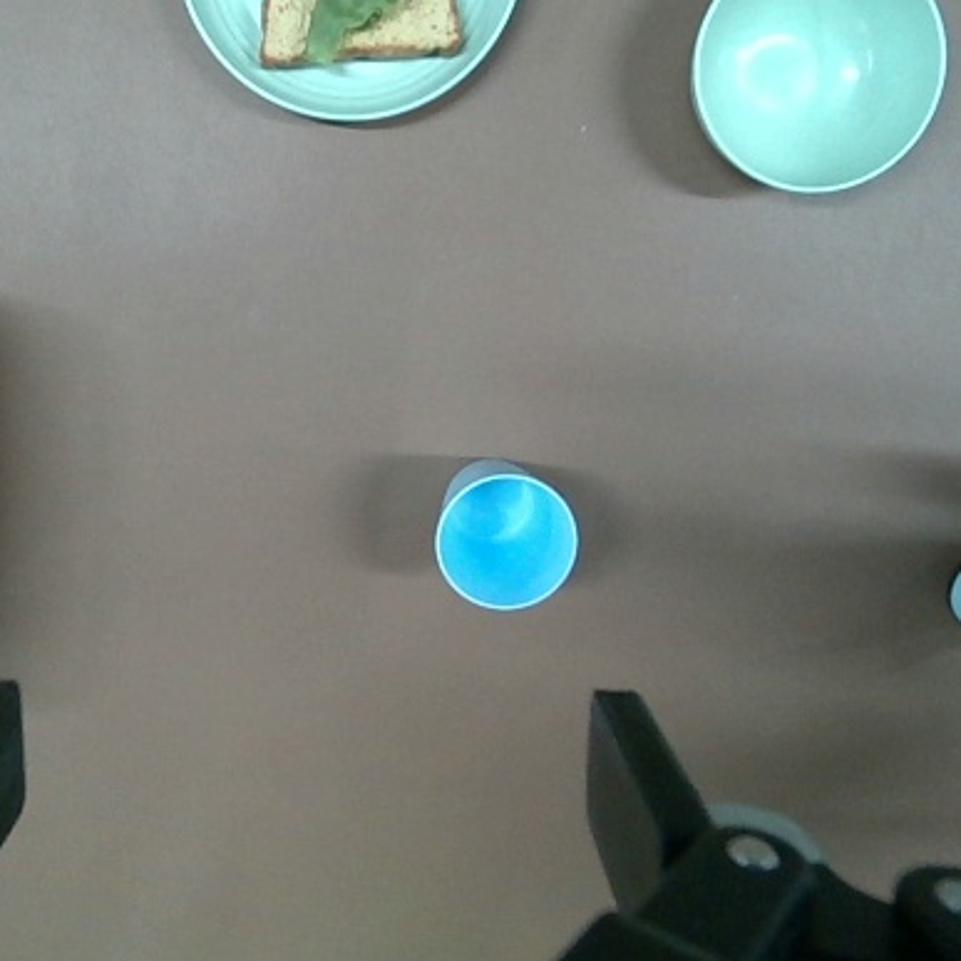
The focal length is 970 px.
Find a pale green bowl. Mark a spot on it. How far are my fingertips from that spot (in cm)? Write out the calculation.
Where the fingertips would meet: pixel (307, 742), depth ≈ 16.4 cm
Pale green bowl: pixel (820, 45), depth ≈ 55.1 cm
Forward = object depth - fingertip depth = 55.1 - 16.4 = 38.7 cm
Right of the fingertips ≈ 27.1 cm
Down from the fingertips ≈ -25.4 cm
Straight-line distance = sqrt(forward^2 + right^2 + down^2) = sqrt(38.7^2 + 27.1^2 + (-25.4)^2) = 53.6 cm
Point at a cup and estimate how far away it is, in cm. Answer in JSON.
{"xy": [505, 530], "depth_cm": 59.2}
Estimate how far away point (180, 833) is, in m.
0.645
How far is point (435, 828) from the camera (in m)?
0.641
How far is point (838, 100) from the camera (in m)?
0.553
